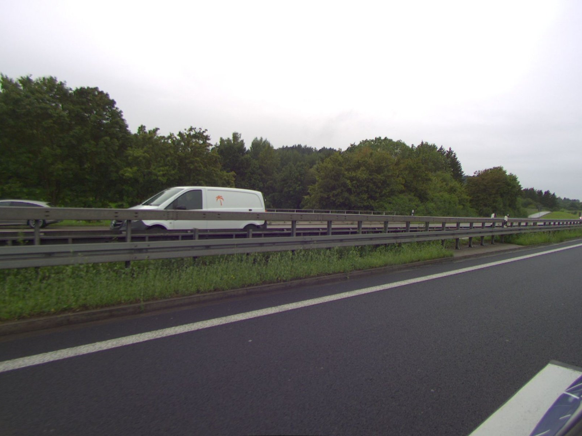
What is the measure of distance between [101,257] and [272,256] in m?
3.33

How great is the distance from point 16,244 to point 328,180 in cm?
3744

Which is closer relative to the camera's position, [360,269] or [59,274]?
[59,274]

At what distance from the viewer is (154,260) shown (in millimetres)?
6581

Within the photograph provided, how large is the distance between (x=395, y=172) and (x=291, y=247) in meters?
40.8

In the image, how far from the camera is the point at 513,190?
6818 centimetres

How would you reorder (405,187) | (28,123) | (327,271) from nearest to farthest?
(327,271) → (28,123) → (405,187)

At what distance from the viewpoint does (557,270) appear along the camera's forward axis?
10089mm

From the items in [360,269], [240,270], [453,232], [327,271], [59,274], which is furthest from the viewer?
[453,232]

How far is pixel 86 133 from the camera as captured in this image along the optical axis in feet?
78.3

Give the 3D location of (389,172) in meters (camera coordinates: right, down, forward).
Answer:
(12.10, -5.46, 44.53)

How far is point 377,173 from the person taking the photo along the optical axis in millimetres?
43818

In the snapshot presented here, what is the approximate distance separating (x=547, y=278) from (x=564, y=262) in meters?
4.24

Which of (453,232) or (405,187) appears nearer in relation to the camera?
(453,232)

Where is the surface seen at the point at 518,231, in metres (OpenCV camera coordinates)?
(11.73, 0.66, 18.84)

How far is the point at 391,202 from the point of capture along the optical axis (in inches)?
1744

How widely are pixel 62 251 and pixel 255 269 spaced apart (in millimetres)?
3615

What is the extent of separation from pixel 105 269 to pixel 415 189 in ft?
157

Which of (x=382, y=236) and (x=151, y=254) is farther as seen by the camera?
(x=382, y=236)

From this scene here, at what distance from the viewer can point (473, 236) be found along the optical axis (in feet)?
60.4

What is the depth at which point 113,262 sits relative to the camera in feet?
20.8

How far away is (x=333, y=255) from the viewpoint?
945 cm

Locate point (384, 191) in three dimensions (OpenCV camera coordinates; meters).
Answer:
(11.15, -3.03, 43.20)
